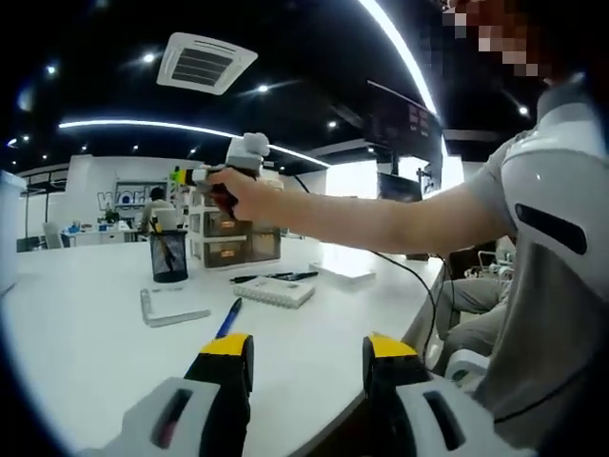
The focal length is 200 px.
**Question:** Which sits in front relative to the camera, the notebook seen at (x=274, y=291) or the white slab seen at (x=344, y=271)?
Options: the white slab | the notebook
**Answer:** the notebook

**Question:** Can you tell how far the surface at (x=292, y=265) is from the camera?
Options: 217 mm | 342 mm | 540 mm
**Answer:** 540 mm

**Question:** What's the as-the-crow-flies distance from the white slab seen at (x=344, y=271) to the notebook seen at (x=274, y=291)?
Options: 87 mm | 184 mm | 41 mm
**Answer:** 184 mm

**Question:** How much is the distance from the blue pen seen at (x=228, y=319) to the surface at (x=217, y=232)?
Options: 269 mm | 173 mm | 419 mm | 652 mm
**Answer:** 269 mm

